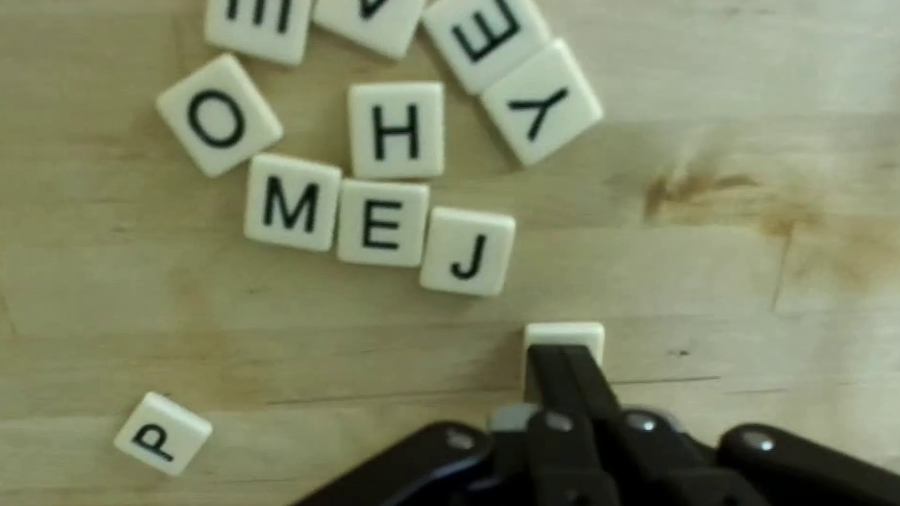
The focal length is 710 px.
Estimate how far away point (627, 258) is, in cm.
16.2
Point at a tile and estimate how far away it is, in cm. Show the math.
Position in the image: (214, 108)
Opposite edges: (181, 142), (258, 91)
Span in pixels = √((258 − 181)² + (142 − 91)²) = 92 px
True span ≈ 1.9 cm
Distance = focal length × true span / span in pixels = 710 × 1.9 / 92 = 14.7 cm
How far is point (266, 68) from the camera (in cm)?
14.0
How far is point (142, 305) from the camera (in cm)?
16.6
